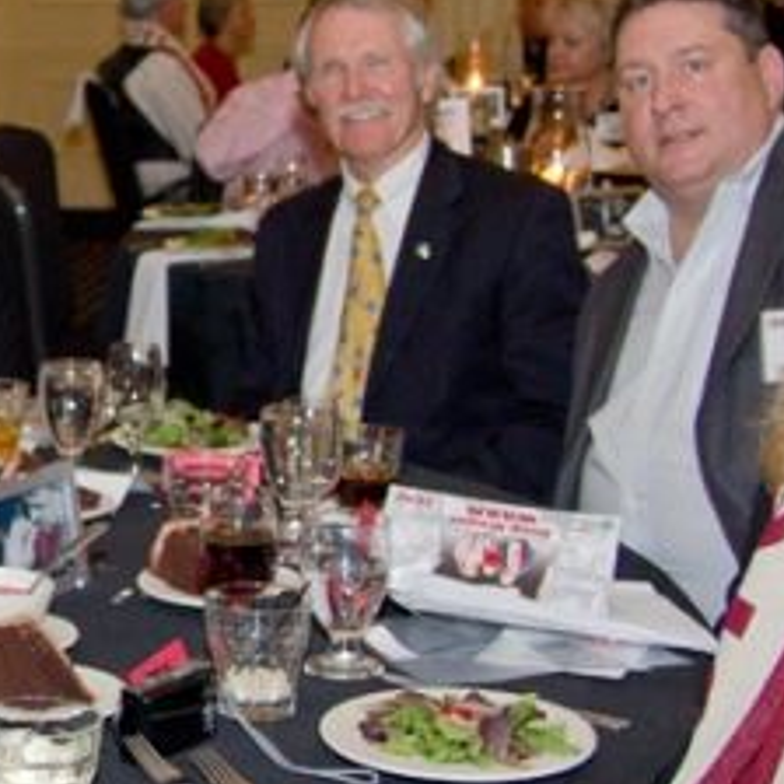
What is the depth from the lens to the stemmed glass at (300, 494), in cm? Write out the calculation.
Opposite edges: (300, 401), (300, 568)
Real size across the line of sight ≈ 19.2 cm
Apparent size = 568 − 401 = 167 px
Focal length ≈ 2170 px
Depth = focal length × real size ÷ apparent size = 2170 × 19.2 ÷ 167 = 249.5 cm
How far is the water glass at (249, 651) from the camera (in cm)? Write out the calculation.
Opposite edges: (256, 586), (256, 722)
Real size across the line of sight ≈ 12.0 cm
Apparent size = 722 − 586 = 136 px
Depth = focal length × real size ÷ apparent size = 2170 × 12.0 ÷ 136 = 191.5 cm
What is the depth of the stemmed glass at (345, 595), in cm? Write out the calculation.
Opposite edges: (350, 509), (341, 681)
Real size across the line of sight ≈ 16.3 cm
Apparent size = √((350 − 341)² + (681 − 509)²) = 172 px
Depth = focal length × real size ÷ apparent size = 2170 × 16.3 ÷ 172 = 205.6 cm
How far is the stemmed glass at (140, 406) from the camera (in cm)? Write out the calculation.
Opposite edges: (115, 342), (138, 473)
Real size across the line of sight ≈ 18.0 cm
Apparent size = √((138 − 115)² + (473 − 342)²) = 133 px
Depth = focal length × real size ÷ apparent size = 2170 × 18.0 ÷ 133 = 293.7 cm
